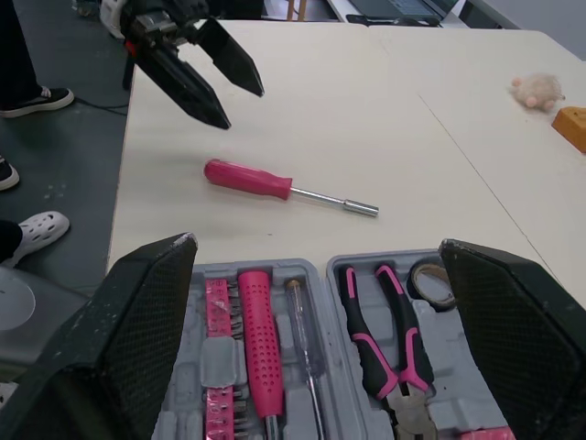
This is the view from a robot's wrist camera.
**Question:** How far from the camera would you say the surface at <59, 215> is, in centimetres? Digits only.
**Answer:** 122.0

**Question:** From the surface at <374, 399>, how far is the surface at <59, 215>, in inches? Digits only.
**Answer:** 51.8

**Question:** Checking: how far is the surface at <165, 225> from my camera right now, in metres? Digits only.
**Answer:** 0.317

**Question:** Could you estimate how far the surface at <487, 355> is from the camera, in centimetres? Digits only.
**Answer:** 8.0

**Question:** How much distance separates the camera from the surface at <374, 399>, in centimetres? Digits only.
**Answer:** 23.3

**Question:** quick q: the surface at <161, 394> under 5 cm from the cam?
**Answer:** No.

